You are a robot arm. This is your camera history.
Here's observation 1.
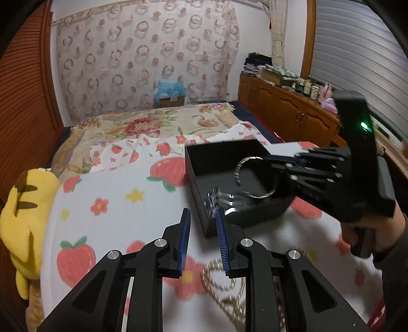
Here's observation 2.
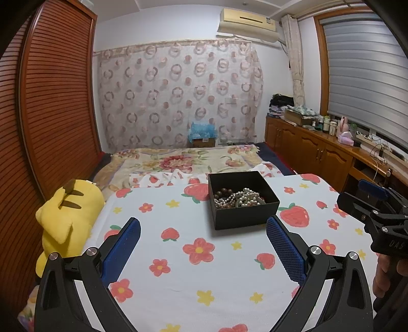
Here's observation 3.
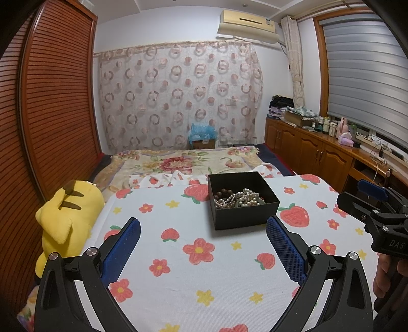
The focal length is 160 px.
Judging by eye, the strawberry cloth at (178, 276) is 20.7 cm from the camera.
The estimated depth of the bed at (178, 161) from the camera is 128.3 cm.
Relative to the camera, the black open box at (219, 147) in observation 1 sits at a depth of 25.0 cm.
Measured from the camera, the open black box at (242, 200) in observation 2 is 34.0 cm away.
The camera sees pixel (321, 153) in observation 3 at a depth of 120.6 cm.
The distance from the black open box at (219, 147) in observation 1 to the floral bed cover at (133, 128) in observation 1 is 93.6 cm.
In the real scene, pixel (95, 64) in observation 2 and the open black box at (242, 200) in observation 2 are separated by 244.9 cm, point to point.
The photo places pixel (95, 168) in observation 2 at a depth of 98.2 cm.
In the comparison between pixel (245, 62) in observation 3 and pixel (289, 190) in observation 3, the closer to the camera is pixel (289, 190) in observation 3.
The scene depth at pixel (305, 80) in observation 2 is 156.3 cm.
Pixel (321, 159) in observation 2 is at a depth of 120.5 cm.
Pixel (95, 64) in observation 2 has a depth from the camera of 135.8 cm.
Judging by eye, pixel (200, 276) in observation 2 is 20.6 cm from the camera.
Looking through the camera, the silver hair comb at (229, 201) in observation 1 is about 20.9 cm away.
